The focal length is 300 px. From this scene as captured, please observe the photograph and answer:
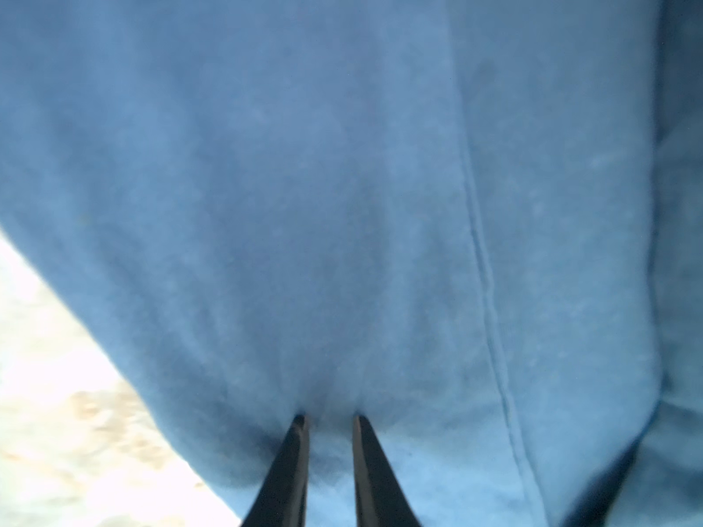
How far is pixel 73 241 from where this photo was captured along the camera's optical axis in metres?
0.070

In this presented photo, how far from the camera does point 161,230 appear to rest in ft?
0.242

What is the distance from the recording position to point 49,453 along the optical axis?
3.60 inches

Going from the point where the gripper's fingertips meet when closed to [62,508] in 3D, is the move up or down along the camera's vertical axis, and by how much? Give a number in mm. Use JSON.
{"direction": "down", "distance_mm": 31}

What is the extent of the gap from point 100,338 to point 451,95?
0.107 m

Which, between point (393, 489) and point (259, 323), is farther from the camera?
point (259, 323)

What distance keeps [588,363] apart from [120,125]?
0.462 ft

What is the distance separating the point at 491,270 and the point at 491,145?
30 mm

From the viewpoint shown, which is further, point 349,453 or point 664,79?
point 349,453

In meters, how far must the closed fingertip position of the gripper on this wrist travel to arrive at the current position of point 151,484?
0.070

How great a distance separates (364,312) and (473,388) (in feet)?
0.142

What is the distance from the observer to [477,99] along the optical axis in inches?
2.63

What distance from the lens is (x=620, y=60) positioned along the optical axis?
67mm

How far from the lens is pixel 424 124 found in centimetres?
6.8

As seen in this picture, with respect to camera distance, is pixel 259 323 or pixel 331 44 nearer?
pixel 331 44

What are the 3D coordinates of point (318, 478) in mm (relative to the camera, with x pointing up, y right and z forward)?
(-71, -12, 104)

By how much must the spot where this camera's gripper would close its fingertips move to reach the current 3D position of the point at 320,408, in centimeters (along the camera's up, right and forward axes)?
(0.8, -0.6, -0.2)

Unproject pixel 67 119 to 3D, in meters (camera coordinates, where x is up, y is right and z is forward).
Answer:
(0.030, -0.062, 0.062)

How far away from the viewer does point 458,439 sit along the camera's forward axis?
102mm

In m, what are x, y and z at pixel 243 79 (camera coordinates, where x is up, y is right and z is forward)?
(0.037, -0.023, 0.063)

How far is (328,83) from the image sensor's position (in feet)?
0.210

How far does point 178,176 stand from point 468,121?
0.069 meters

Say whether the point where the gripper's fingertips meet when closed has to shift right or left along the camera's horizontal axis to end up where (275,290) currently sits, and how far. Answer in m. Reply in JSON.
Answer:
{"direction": "left", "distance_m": 0.018}

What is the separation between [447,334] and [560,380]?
41mm

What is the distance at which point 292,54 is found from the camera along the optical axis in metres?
0.062
